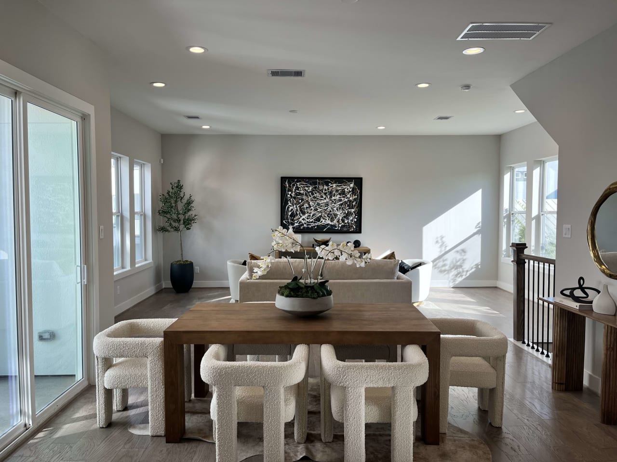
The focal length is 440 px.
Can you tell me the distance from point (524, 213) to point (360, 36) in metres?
4.86

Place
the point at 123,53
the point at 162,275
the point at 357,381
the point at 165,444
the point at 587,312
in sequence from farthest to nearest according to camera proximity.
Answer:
the point at 162,275 > the point at 123,53 > the point at 587,312 > the point at 165,444 > the point at 357,381

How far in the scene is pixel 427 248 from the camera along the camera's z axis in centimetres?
761

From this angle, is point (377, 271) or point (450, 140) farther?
point (450, 140)

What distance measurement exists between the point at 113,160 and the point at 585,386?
574 cm

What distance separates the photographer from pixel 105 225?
11.4 ft

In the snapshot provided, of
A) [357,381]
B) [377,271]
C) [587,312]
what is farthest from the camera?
[377,271]

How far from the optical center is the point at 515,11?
2.81 metres

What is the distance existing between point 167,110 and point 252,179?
217cm

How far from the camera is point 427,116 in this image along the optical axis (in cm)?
598

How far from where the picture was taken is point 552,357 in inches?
129

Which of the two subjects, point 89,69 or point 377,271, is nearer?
point 89,69

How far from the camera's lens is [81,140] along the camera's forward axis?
319cm

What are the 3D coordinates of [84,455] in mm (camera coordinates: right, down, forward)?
(-1180, 1185, 2328)

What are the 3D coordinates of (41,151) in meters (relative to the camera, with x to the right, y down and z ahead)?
(-1.65, -0.49, 2.73)

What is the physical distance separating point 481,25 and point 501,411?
2.53 m

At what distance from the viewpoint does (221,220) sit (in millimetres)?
7551

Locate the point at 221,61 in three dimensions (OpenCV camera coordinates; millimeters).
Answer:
(-742, -1454, 3799)

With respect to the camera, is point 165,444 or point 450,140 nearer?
point 165,444

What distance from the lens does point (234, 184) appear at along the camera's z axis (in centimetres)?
753

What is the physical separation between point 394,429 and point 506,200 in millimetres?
6162

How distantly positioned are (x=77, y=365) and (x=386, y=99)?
4.05 metres

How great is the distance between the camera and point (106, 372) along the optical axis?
8.48 feet
